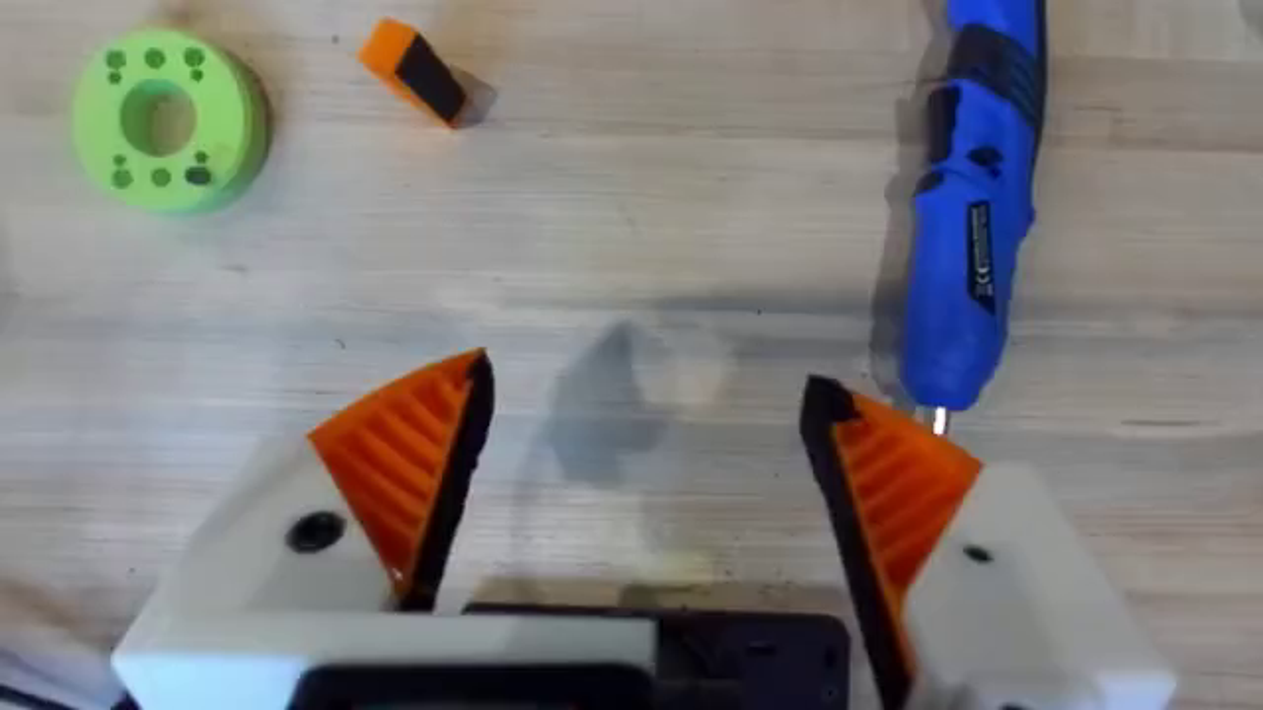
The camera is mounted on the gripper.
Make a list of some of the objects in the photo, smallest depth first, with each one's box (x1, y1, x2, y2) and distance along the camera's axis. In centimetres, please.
1. orange and black block: [359, 18, 468, 128]; 27.9 cm
2. blue electric screwdriver: [900, 0, 1048, 434]; 32.5 cm
3. green round plastic part: [73, 30, 268, 213]; 34.8 cm

